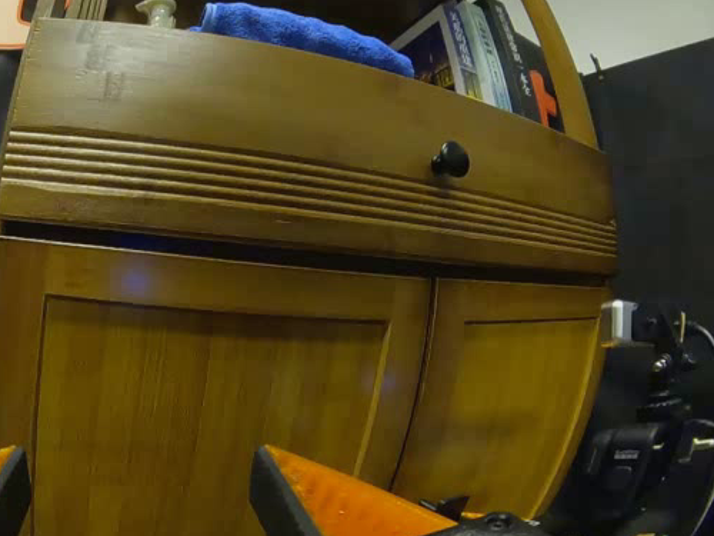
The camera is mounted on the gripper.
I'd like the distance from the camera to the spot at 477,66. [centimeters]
It's roughly 53.6cm from the lens.
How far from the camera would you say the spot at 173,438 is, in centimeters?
I'd estimate 22.9cm.
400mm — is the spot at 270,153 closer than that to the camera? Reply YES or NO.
YES
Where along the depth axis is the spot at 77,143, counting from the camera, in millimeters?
Roughly 190mm.
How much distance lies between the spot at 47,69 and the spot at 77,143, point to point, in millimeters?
Somewhere around 57mm.
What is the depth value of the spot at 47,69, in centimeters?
The depth is 18.2cm.
